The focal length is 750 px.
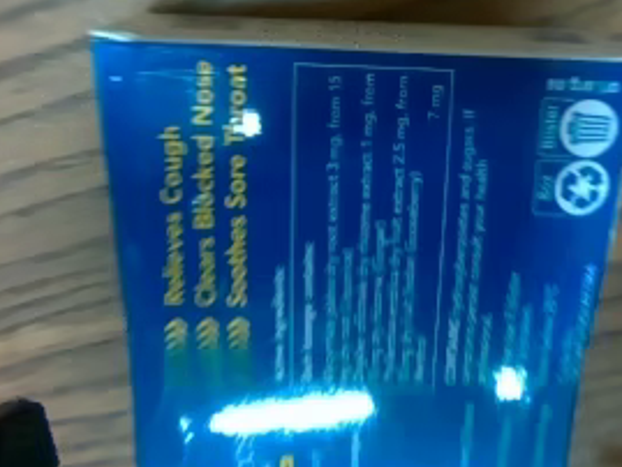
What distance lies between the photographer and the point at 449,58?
0.353ft

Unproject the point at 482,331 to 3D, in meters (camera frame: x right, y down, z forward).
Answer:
(0.028, 0.016, 0.123)

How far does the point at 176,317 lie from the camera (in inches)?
4.91

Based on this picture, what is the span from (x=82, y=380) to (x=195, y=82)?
84 millimetres

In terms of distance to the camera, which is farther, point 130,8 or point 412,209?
point 130,8

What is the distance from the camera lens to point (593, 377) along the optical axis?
162 mm

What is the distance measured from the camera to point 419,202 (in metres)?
0.115

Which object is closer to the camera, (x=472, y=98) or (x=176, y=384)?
(x=472, y=98)

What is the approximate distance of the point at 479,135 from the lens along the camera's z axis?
0.111 metres

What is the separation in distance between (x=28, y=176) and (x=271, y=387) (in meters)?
0.064

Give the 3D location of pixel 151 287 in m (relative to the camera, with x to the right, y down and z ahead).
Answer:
(-0.025, 0.008, 0.123)

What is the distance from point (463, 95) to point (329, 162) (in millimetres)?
23

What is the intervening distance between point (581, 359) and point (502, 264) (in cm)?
2.3

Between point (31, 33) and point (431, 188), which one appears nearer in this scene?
point (431, 188)

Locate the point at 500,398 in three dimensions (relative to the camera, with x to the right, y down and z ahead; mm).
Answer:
(32, 28, 128)

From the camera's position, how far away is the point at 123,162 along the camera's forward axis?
0.116m

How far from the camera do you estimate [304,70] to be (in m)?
0.110

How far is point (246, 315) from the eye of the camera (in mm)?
124

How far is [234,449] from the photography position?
134 mm

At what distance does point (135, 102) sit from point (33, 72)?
1.56 inches

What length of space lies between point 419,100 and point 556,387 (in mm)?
55
